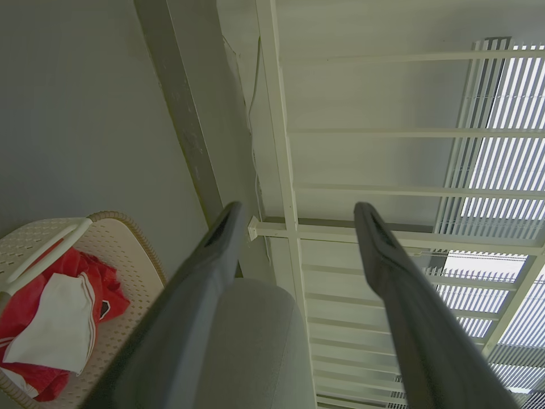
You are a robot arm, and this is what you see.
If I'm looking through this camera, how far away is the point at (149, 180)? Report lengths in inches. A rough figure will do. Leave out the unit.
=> 25
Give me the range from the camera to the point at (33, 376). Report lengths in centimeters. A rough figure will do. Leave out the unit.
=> 35
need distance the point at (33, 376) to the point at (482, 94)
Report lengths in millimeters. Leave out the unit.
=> 1102
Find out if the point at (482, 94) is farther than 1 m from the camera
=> no
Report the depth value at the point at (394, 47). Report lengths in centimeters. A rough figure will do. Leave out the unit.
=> 77
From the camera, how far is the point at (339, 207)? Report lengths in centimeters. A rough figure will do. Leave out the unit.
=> 115
